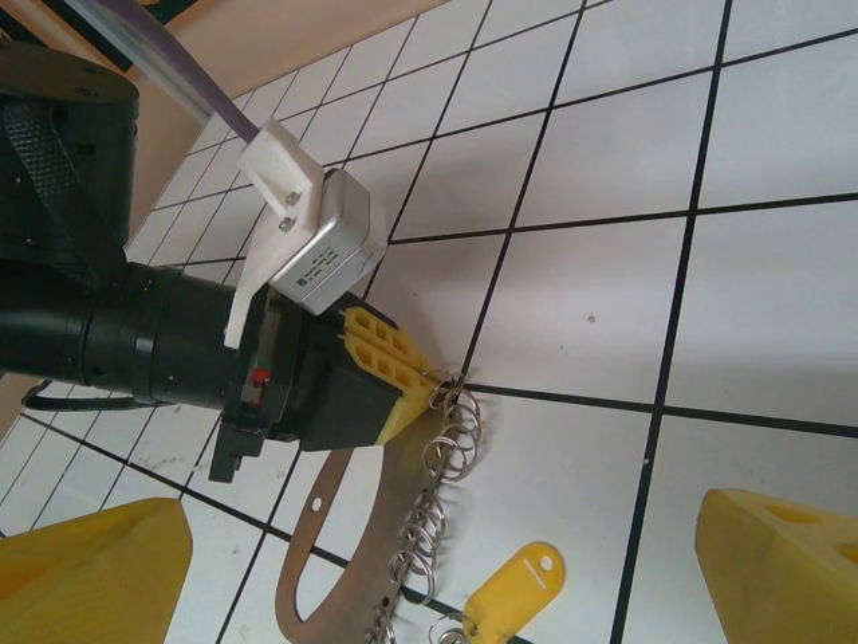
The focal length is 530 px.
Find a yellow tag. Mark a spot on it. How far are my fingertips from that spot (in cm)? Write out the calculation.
Where the fingertips would meet: pixel (440, 523), depth ≈ 9.3 cm
Yellow tag: pixel (531, 577), depth ≈ 20.9 cm
Ahead = object depth − fingertip depth = 20.9 − 9.3 = 11.6 cm
Right of the fingertips ≈ 3.9 cm
Down from the fingertips ≈ 6.4 cm
Straight-line distance = √(ahead² + right² + down²) = √(11.6² + 3.9² + 6.4²) = 13.8 cm
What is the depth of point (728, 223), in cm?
23.7
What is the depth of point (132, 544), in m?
0.078
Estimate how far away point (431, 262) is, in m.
0.340
